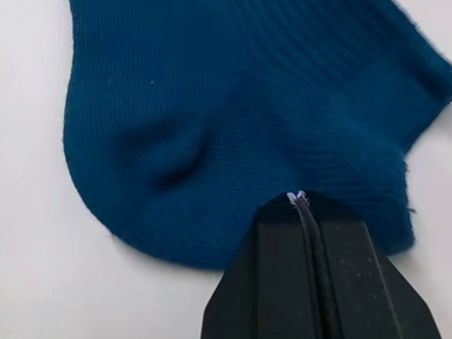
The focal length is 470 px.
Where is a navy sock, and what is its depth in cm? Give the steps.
Pixel: (248, 72)
Edge pixels: (71, 77), (428, 45)
Apparent span = √((428 − 71)² + (77 − 45)²) = 358 px
Physical span ≈ 9.2 cm
Depth = focal length × physical span / apparent span = 470 × 9.2 / 358 = 12.1 cm
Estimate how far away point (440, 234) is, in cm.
10.3
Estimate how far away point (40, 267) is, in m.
0.097
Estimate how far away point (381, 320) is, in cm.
6.0
